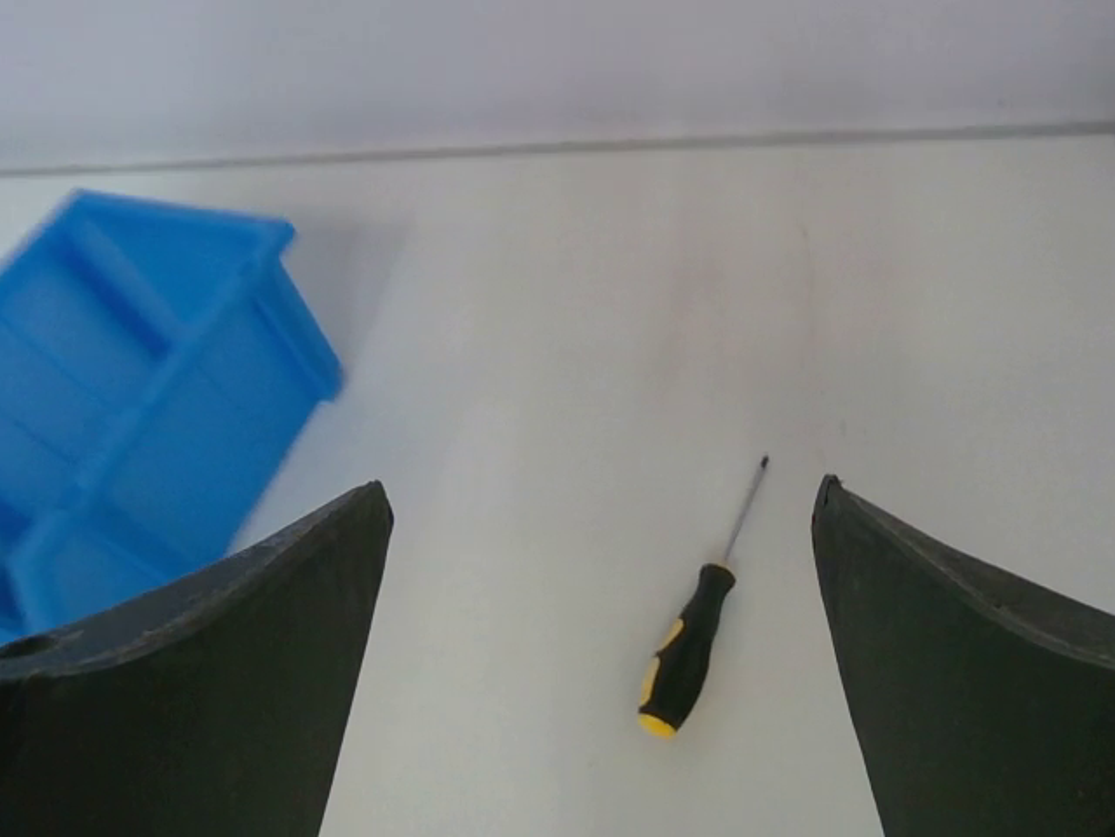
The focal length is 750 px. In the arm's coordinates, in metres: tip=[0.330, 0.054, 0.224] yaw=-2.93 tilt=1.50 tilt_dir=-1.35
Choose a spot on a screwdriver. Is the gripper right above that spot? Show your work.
Screwdriver: pixel (678, 663)
Going straight down, the gripper lands at: (657, 724)
Error right in the picture ≈ 0.010 m
Error up in the picture ≈ 0.024 m
Picture right, in the arm's axes = (cos(yaw), sin(yaw)) = (cos(-2.93), sin(-2.93)) = (-0.978, -0.210)
Picture up, in the arm's axes = (-sin(yaw), cos(yaw)) = (0.210, -0.978)
Move = error right * picture right + error up * picture up = 0.010 * (-0.978, -0.210) + 0.024 * (0.210, -0.978) = (-0.005, -0.026) m
Goal = tip + move = (0.330, 0.054) + (-0.005, -0.026) = (0.325, 0.028) m
Distance to move = sqrt((-0.005)^2 + (-0.026)^2) = 0.026 m
Lined up (within 0.02 m)? 0.026 >= 0.02, so no
